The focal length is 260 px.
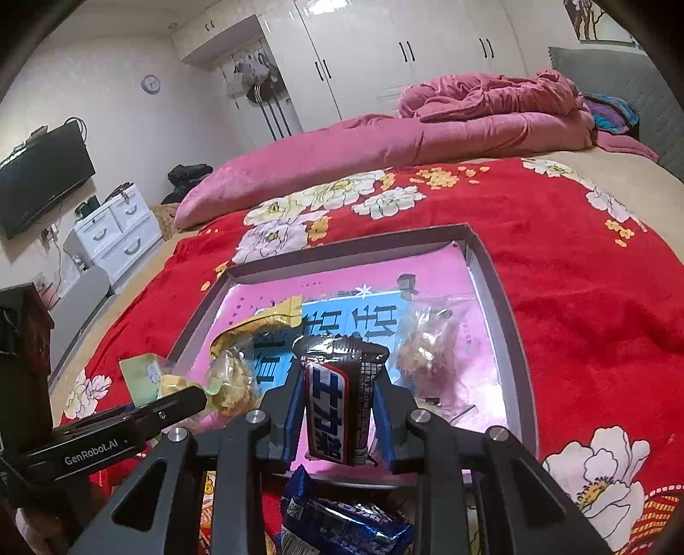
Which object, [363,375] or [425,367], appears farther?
[425,367]

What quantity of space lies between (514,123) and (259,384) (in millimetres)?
763

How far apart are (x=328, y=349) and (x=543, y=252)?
0.232m

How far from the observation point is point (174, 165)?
1.809 meters

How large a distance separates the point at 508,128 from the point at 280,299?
25.92 inches

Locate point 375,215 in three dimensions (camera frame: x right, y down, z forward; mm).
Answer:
(48, -109, 330)

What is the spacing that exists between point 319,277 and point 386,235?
8.7cm

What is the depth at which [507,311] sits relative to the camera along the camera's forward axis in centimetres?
15.2

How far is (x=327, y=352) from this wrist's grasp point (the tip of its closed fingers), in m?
0.026

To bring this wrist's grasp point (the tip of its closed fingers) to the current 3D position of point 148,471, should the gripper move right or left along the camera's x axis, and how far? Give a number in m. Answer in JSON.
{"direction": "left", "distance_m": 0.054}

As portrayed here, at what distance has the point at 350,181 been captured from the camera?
1.554ft

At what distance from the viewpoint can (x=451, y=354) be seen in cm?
14.5

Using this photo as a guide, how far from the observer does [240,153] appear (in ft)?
8.934

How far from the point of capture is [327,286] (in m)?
0.278

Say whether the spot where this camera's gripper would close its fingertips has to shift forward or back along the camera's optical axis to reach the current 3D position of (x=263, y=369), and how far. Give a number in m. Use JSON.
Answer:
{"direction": "forward", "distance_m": 0.089}

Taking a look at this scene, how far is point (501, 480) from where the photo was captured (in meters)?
0.046

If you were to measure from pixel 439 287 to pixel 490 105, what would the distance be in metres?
0.635

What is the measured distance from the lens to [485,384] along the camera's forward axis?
146 millimetres

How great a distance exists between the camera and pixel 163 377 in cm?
15.8

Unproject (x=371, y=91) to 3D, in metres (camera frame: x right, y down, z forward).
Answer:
(0.297, -1.914, 1.850)

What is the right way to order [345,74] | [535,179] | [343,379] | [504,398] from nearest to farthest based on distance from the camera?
[343,379] < [504,398] < [535,179] < [345,74]

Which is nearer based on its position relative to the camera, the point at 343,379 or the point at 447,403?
the point at 343,379

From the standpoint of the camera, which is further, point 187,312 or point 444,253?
point 187,312

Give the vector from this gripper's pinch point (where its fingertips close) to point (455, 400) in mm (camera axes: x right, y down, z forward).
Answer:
(72, 28, 16)

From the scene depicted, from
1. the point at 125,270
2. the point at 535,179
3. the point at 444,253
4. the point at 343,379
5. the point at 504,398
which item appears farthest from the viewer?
the point at 125,270

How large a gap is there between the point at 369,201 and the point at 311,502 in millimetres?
360

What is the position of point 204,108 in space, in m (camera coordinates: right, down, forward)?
(-1.520, -2.151, 2.079)
